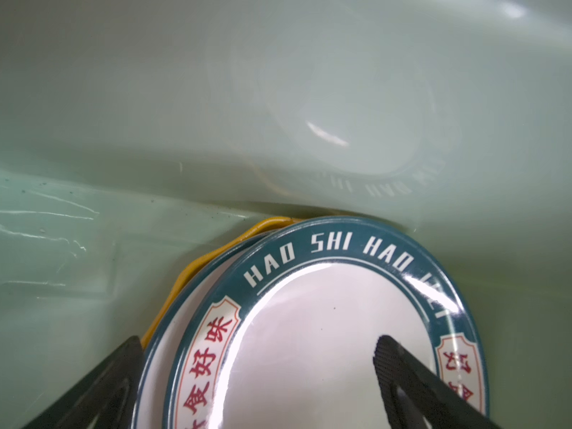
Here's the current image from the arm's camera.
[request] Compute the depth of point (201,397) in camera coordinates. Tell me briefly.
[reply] 11.5 cm or so.
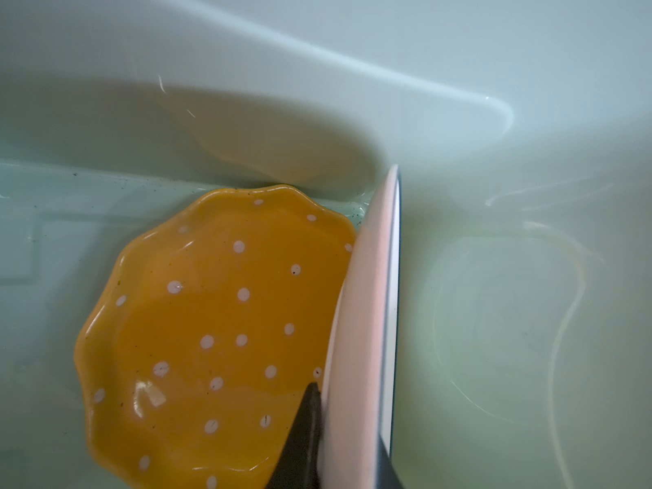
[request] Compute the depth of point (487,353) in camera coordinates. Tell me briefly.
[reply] 15.6 cm or so.
